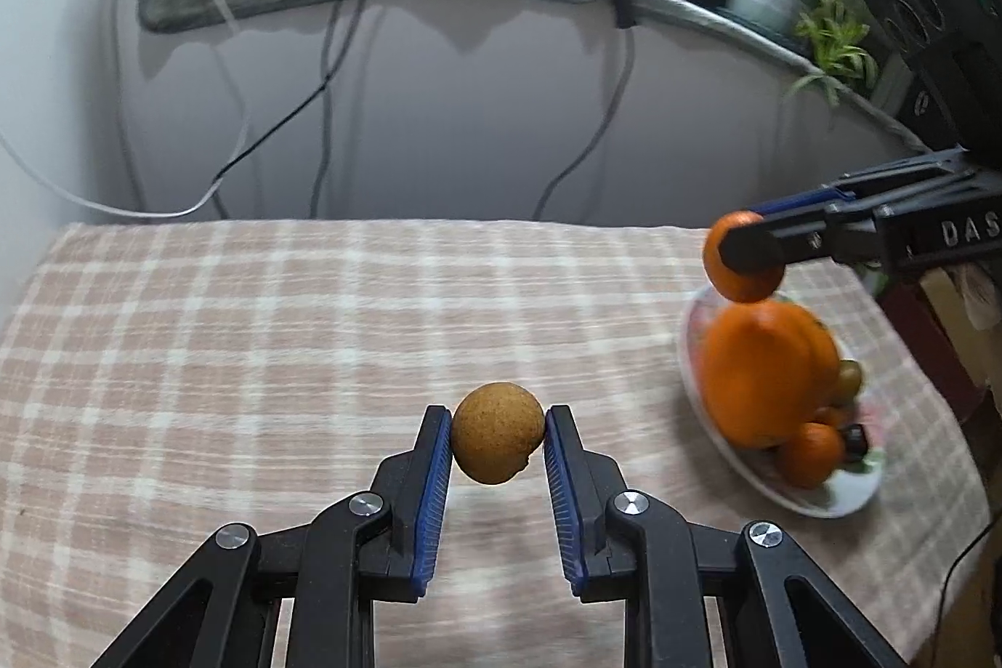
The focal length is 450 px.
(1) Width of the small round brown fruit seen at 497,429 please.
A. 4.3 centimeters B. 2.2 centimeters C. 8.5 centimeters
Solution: B.
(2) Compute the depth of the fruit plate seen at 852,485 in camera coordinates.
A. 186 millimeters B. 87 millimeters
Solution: A.
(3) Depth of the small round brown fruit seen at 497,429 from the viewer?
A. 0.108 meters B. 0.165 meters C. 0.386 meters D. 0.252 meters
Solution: A.
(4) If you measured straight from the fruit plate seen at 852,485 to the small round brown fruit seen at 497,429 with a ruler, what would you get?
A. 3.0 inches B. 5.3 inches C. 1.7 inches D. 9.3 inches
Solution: D.
